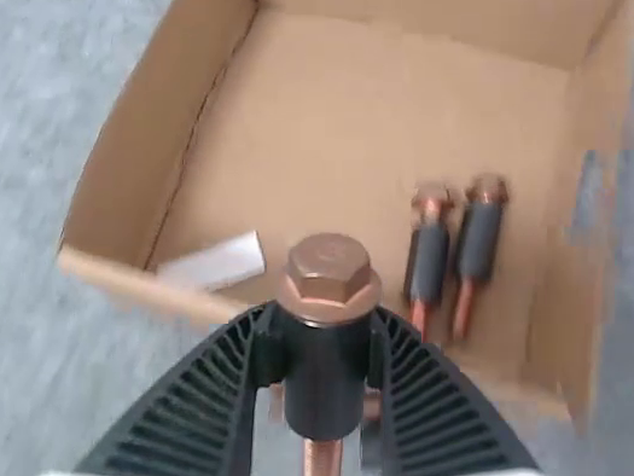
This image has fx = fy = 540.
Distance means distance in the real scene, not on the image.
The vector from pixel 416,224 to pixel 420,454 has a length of 0.185 m.
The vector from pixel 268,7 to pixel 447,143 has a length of 0.129 m.
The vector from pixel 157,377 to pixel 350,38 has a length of 0.207 m.
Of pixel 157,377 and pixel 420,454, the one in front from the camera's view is pixel 420,454.
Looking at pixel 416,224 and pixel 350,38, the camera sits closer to pixel 416,224.
